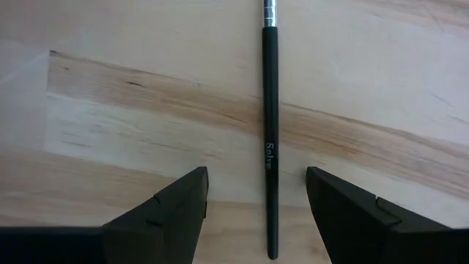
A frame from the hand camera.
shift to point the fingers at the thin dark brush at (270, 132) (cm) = right: 0.5 and up: 2.0
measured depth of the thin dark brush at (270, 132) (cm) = 10.6
